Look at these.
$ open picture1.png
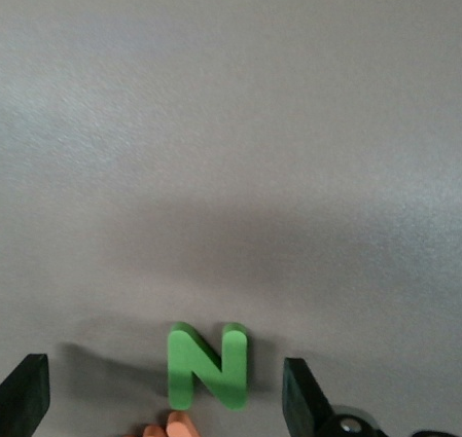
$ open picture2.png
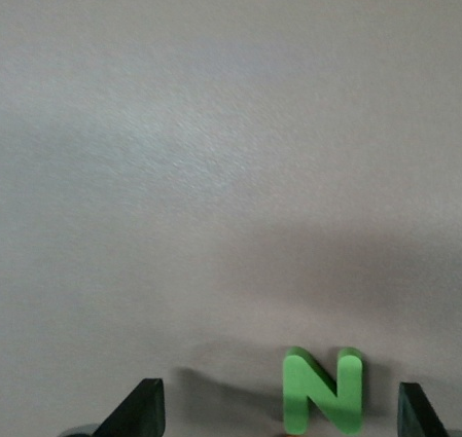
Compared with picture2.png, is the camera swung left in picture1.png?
No
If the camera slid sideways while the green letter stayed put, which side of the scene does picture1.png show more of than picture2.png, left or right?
Right
